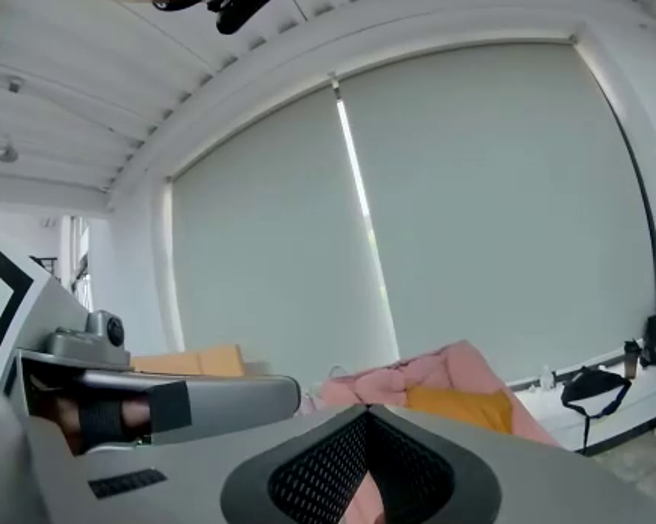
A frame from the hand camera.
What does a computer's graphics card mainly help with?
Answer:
It mainly helps with producing the images shown on the screen.
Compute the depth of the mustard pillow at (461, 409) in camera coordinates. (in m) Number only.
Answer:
0.527
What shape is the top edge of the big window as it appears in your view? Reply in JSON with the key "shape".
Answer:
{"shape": "curved"}
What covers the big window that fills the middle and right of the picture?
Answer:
It is covered by pale grey roller blinds.
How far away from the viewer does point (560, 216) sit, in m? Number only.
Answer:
0.799
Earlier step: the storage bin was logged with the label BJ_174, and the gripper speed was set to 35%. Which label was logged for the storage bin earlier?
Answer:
The storage bin was logged with the label BJ_174.
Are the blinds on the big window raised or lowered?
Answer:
The blinds are lowered.
